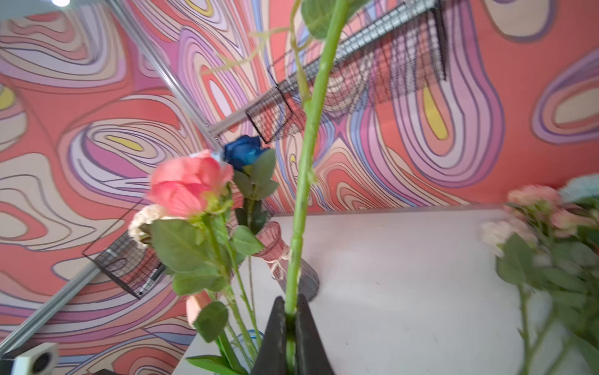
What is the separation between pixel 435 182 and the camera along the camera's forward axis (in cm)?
56.1

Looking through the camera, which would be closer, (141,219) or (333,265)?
(141,219)

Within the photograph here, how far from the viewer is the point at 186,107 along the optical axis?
2.726ft

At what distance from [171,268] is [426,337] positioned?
451 mm

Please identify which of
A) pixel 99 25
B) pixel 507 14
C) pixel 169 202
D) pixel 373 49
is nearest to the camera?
pixel 169 202

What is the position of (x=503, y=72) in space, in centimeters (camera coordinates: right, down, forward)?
(39.5, -19.7, 38.2)

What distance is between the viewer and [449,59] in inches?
16.05

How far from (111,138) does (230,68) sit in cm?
42.8

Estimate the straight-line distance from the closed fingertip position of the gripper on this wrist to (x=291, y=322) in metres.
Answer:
0.016

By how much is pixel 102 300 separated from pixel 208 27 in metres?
0.812

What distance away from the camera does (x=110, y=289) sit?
2.056 ft

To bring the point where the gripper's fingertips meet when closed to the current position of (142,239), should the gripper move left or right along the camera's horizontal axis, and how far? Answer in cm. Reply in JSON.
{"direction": "left", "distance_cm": 24.1}

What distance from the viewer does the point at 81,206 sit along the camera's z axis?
597mm

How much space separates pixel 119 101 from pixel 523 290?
1.097 m

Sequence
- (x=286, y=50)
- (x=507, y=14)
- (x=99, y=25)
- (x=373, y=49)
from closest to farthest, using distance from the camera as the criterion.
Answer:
(x=507, y=14), (x=373, y=49), (x=286, y=50), (x=99, y=25)

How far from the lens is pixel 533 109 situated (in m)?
0.390

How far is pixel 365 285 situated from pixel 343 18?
0.558 meters

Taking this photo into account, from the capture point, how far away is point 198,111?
2.805 feet

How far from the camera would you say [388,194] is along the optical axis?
2.171 ft

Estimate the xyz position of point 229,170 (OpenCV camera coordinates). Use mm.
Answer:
(-65, -18, 236)

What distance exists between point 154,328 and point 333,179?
761mm

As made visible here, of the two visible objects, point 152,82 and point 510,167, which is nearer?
point 510,167

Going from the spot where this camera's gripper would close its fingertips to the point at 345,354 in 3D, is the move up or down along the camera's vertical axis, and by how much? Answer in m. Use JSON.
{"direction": "down", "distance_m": 0.274}

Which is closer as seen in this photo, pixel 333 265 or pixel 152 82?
pixel 333 265

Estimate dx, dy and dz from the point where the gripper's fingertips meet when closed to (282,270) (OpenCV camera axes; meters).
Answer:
(-0.011, 0.139, 0.413)

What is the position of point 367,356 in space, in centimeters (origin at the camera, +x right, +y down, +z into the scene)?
(15.9, 31.1, 41.1)

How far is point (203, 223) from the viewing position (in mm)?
218
